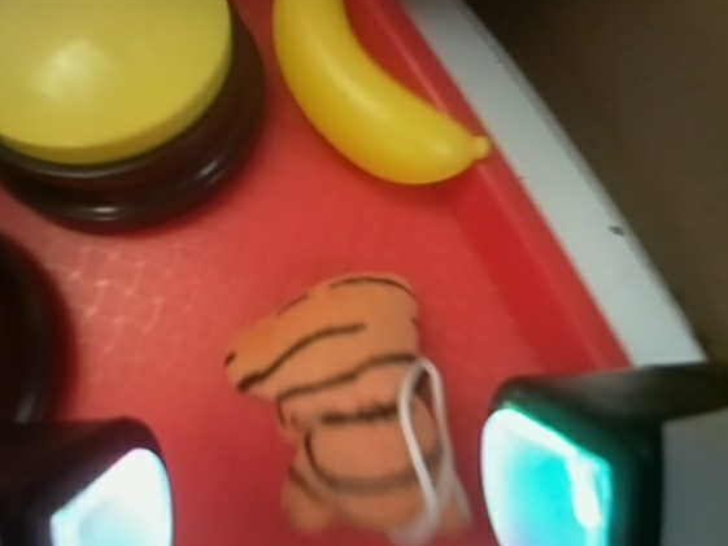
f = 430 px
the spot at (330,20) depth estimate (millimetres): 139
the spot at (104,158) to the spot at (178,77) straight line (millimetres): 30
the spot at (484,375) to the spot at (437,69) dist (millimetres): 104
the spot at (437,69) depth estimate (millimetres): 147
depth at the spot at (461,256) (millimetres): 152
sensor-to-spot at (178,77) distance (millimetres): 113
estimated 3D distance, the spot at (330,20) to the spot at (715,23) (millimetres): 114
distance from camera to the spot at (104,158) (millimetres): 110
